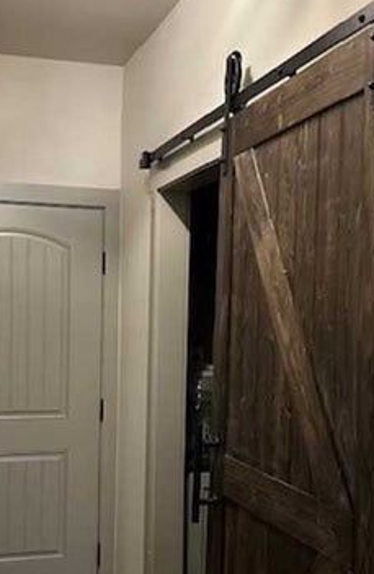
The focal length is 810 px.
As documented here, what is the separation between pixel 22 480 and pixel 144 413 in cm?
83

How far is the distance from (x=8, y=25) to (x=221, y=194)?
5.27 feet

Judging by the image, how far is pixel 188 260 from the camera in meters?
3.41

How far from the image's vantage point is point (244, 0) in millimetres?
2531

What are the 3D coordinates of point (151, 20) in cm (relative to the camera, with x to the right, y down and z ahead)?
(-15, -109, 340)

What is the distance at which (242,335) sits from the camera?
2.23 m

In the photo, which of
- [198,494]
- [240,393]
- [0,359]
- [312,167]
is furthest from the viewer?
[0,359]

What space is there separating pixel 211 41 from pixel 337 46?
3.54 ft

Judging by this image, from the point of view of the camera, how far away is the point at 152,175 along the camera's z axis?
11.5 ft

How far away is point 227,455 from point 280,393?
0.38 m

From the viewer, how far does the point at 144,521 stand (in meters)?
3.48

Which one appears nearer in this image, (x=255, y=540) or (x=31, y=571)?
(x=255, y=540)

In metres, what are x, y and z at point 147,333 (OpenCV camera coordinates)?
(-0.17, 0.21, 3.53)

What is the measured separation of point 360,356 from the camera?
5.43 ft

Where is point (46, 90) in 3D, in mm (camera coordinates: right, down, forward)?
(-684, -953, 4028)

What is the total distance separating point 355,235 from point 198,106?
1403mm

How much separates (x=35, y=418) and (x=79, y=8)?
6.22 feet

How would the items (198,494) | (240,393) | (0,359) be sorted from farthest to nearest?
(0,359) > (198,494) > (240,393)

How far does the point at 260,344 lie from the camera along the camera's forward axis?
2.12m

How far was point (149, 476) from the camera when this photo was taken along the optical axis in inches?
134

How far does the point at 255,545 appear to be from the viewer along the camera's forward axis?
210 cm

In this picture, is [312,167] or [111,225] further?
[111,225]

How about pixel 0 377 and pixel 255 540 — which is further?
pixel 0 377
